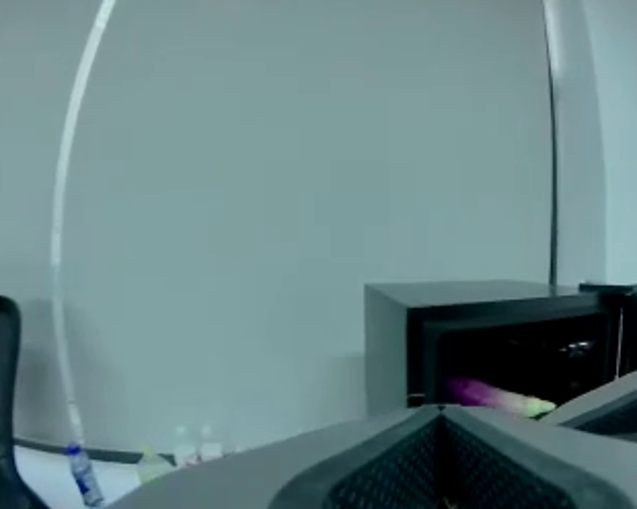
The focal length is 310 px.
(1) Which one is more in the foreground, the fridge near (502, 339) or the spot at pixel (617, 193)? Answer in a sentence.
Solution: It looks like the fridge near (502, 339) is nearer.
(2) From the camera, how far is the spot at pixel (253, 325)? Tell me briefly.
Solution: Looks like 36.7 in.
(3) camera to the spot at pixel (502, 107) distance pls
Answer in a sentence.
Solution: It's roughly 37.6 in from the lens.
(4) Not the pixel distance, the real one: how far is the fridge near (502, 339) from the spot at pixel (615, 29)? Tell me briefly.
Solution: Roughly 57.4 in.
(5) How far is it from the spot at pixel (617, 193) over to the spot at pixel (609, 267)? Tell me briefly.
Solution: 11.2 in
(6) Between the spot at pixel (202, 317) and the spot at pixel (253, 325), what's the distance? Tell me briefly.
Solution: Around 5.9 in.
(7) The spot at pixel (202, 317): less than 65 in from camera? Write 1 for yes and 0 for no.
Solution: 1
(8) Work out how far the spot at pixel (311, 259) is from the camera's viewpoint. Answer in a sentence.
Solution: I'd estimate 37.0 in.
